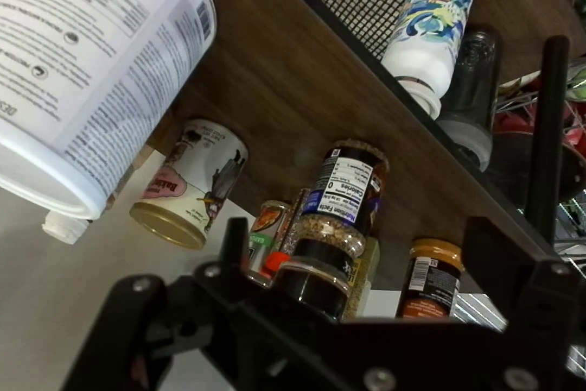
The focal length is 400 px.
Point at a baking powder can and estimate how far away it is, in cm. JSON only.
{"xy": [195, 178], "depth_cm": 33.3}
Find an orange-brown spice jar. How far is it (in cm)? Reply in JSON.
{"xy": [429, 279], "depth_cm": 36.7}
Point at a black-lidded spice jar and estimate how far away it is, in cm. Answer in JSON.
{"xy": [339, 187], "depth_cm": 28.5}
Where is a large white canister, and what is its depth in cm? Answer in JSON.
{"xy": [69, 92], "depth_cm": 17.3}
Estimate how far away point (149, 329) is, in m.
0.093
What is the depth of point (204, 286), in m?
0.110
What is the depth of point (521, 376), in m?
0.069
